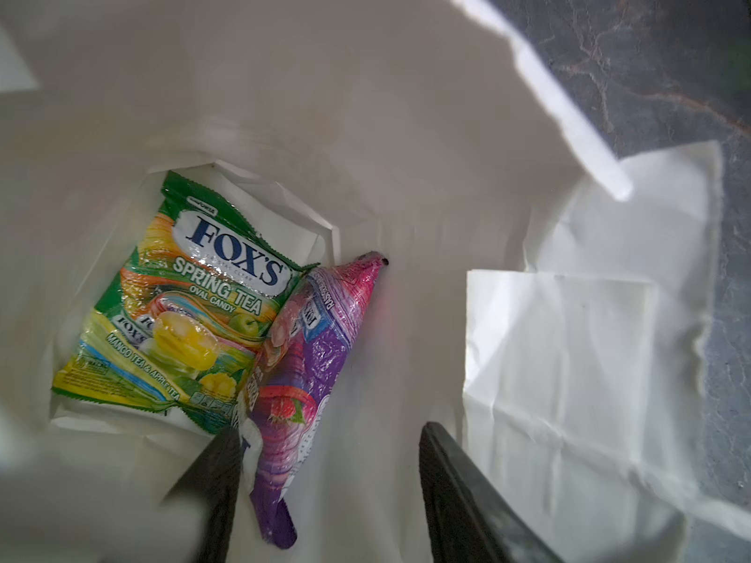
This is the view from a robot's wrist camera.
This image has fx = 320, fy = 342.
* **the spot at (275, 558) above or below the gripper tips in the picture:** Below.
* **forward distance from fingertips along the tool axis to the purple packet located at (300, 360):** 6 centimetres.
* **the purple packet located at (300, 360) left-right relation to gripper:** Left.
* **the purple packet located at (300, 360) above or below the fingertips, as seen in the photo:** Above.
